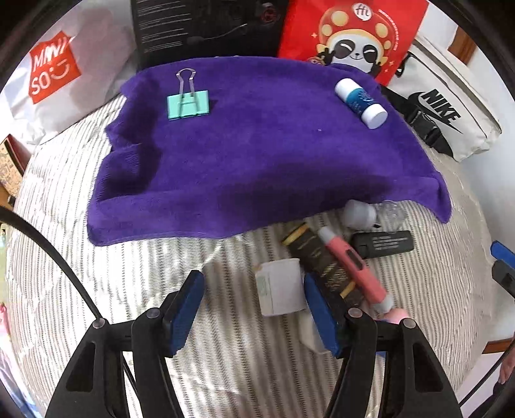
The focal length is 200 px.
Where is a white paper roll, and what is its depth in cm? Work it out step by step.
Position in the image: (281, 291)
Opposite edges: (257, 291), (303, 283)
Span in the image = √((303 - 257)² + (291 - 283)²) = 47 px
Physical span ≈ 2.7 cm
Distance = focal length × physical span / span in the image = 200 × 2.7 / 47 = 11.5 cm
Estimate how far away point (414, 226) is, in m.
0.162
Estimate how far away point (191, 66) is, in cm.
17.7
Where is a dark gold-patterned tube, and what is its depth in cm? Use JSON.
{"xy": [325, 267], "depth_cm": 12.8}
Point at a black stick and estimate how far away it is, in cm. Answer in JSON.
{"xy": [381, 243], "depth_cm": 13.8}
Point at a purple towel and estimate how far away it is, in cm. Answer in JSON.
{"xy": [257, 154], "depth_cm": 16.2}
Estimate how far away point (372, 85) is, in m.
0.205
